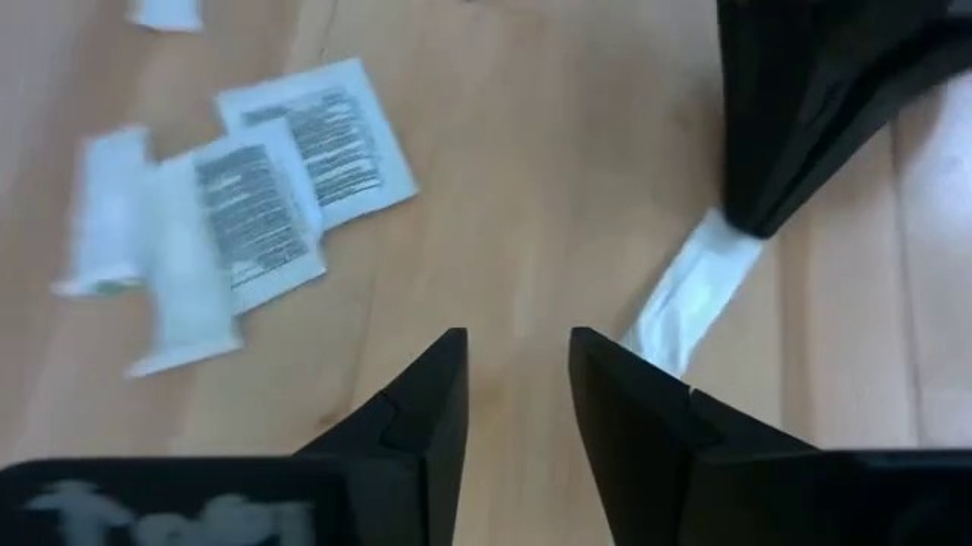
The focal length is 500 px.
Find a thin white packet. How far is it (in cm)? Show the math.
Position in the image: (703, 278)
Edge pixels: (664, 273), (722, 310)
Apparent size = √((722 - 664)² + (310 - 273)²) = 69 px
Real size ≈ 2.2 cm
Depth = focal length · real size / apparent size = 500 · 2.2 / 69 = 15.9 cm
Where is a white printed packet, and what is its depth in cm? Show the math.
Position in the image: (248, 173)
Edge pixels: (213, 233), (310, 185)
Apparent size = √((310 - 213)² + (233 - 185)²) = 108 px
Real size ≈ 3.3 cm
Depth = focal length · real size / apparent size = 500 · 3.3 / 108 = 15.3 cm
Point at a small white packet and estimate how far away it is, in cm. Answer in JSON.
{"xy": [325, 99], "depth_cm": 16.8}
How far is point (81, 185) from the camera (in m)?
0.156
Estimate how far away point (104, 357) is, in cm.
14.5
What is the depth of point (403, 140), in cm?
16.8
